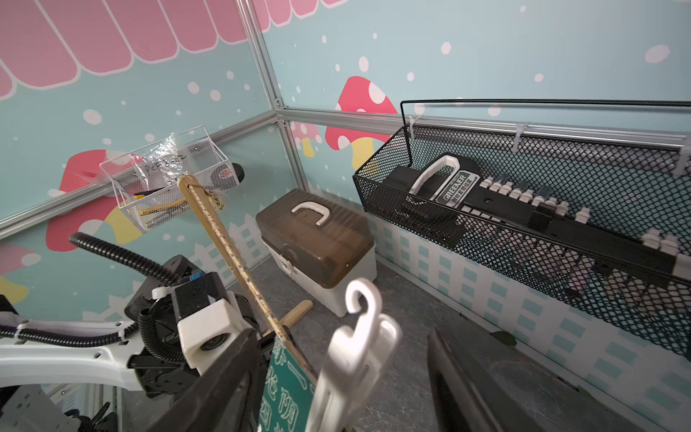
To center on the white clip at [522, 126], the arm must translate right.
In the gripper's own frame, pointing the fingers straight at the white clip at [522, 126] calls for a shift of 23.8 centimeters right and 3.5 centimeters up.
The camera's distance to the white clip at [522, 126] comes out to 32.4 centimeters.
